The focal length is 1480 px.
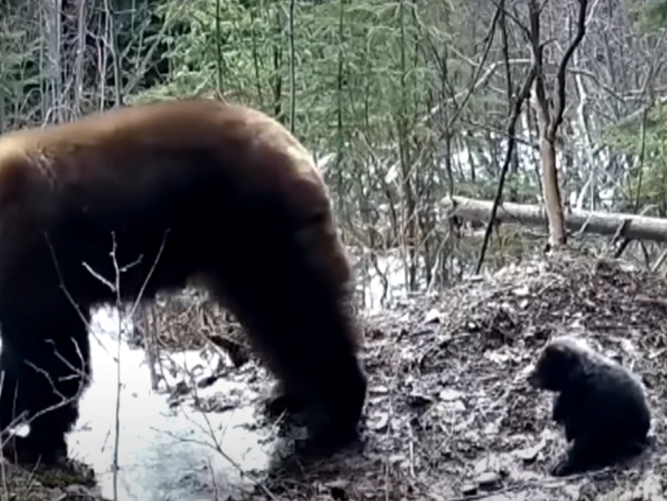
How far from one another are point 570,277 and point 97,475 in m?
1.05

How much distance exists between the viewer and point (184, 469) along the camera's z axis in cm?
272

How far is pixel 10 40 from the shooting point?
2.68 metres

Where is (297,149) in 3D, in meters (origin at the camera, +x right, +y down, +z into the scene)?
(-0.07, -0.19, 2.72)

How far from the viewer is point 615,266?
10.1ft

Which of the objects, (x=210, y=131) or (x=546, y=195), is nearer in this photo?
(x=210, y=131)

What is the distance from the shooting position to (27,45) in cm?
269

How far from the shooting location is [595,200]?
335 centimetres

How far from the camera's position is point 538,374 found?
262 cm

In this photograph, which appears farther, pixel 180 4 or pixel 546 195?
pixel 546 195

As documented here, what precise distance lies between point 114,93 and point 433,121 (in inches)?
26.4

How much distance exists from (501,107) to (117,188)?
1.10 metres

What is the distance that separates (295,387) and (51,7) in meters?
0.84

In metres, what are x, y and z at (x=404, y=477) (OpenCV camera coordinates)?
(0.12, 0.39, 2.57)

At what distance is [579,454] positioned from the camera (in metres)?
2.51

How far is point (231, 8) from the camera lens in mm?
2929

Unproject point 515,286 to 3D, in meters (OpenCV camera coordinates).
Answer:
(0.38, 0.08, 3.09)

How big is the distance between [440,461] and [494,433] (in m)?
0.13

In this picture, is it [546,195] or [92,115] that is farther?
[546,195]

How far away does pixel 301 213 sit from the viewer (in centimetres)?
270

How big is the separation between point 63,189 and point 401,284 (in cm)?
84
